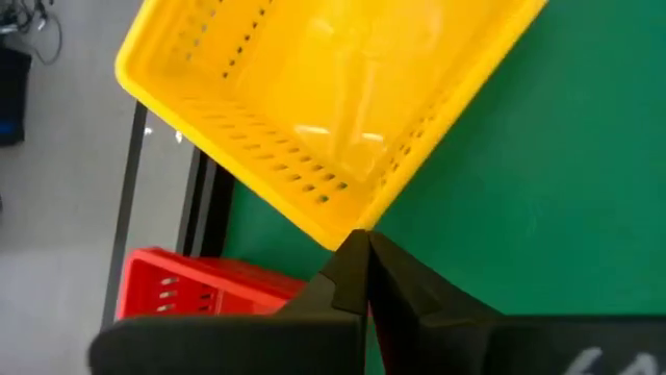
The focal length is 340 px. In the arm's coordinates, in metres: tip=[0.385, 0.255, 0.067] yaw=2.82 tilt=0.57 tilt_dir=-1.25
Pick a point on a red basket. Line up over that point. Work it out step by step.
Red basket: at (174, 284)
Where the gripper would land: (401, 240)
Offset right in the image ≈ -0.110 m
Offset up in the image ≈ -0.023 m
Image right, in the arm's axes = (cos(yaw), sin(yaw)) = (cos(2.82), sin(2.82)) = (-0.949, 0.316)
Image up, in the arm's axes = (-sin(yaw), cos(yaw)) = (-0.316, -0.949)
Move = offset right * image right + offset up * image up = -0.110 * (-0.949, 0.316) + (-0.023) * (-0.316, -0.949) = (0.112, -0.013) m
Goal = tip + move = (0.385, 0.255) + (0.112, -0.013) = (0.497, 0.242) m
Length of the move = sqrt(0.112^2 + (-0.013)^2) = 0.113 m
Lined up already (within 0.02 m)? 0.113 >= 0.02, so no
